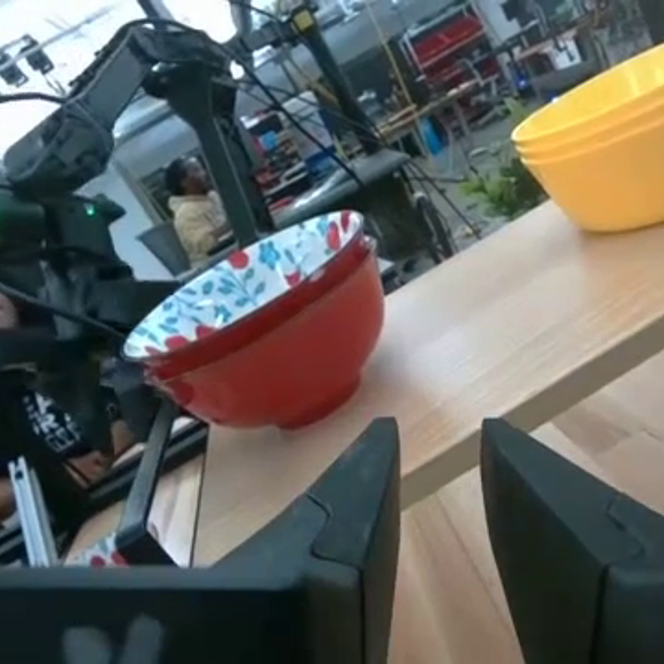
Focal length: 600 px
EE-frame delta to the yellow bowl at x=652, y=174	right: 0.105 m / up: 0.031 m / forward: 0.168 m
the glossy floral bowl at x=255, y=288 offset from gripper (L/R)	left: 0.079 m
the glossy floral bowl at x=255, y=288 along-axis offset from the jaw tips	0.213 m
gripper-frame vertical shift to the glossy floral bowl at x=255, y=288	down: 0.033 m
